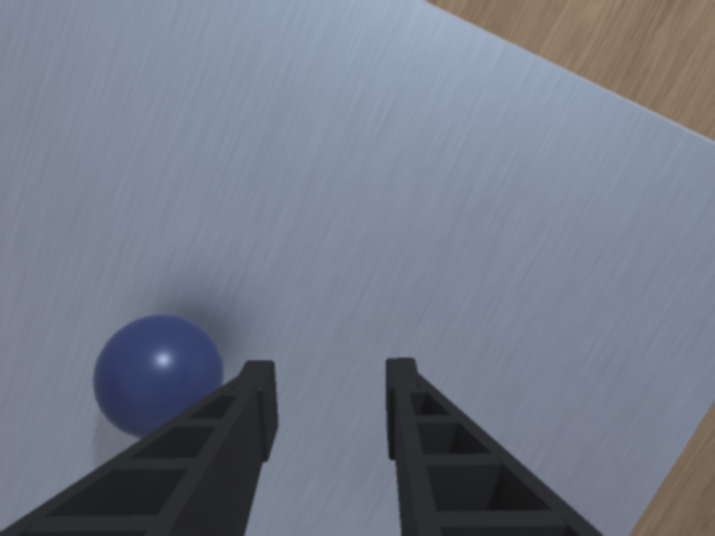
Prompt: How far from the tips of my gripper is the ball at (155,371)? Answer in cm. Tell me briefly.
Response: Roughly 15.5cm.

Prompt: How far from the tips of my gripper is the spot at pixel (594,222)? Answer in cm. Tell me briefly.
Response: Roughly 22.8cm.

Prompt: How far from the tips of my gripper is the spot at pixel (78,427)? Answer in cm. Tell me briefly.
Response: Roughly 26.8cm.

Prompt: How far from the tips of my gripper is the spot at pixel (178,381)? Answer in cm. Tell me briefly.
Response: Roughly 15.3cm.

